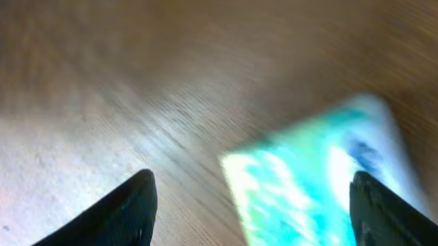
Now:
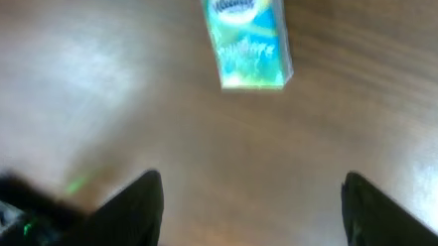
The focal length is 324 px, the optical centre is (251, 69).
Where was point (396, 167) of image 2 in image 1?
out of view
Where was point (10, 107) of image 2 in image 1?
out of view
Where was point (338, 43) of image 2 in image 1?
out of view
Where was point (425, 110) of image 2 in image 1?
out of view
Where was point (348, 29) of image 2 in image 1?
out of view
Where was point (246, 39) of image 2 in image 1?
out of view
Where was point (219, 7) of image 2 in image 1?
out of view
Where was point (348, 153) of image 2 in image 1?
out of view
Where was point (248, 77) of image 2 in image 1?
out of view
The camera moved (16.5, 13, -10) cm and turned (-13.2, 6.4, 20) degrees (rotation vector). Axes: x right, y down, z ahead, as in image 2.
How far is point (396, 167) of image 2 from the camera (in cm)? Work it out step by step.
In image 1: out of view, so can't triangulate
Depth by eye ≈ 25.8 cm
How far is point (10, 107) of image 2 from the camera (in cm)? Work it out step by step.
In image 1: out of view, so can't triangulate
Depth by eye ≈ 39.2 cm
